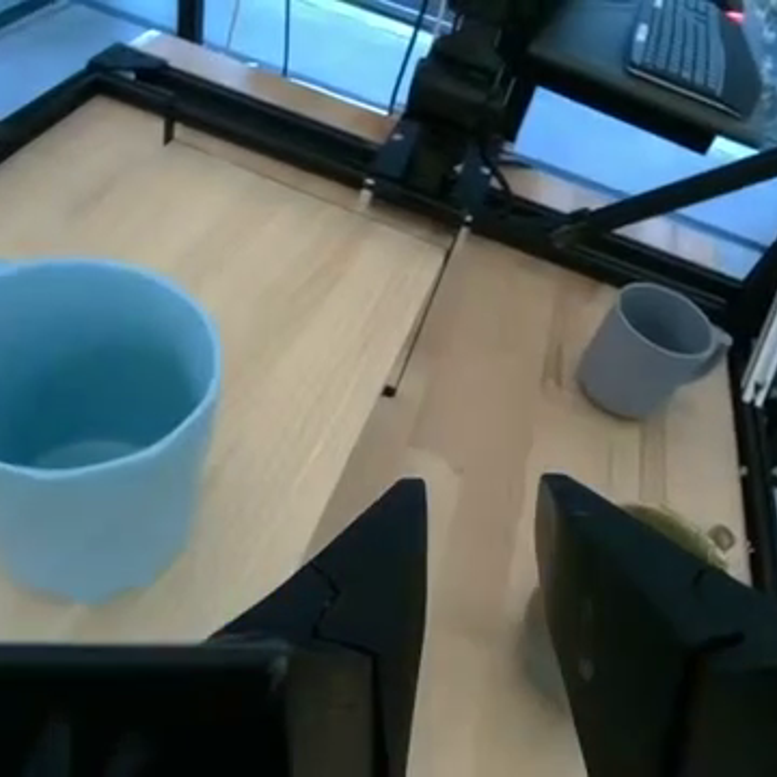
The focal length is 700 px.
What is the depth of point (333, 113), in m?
0.820
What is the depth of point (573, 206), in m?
0.837
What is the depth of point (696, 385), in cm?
67.1
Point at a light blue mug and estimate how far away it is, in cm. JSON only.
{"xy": [59, 376], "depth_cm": 25.6}
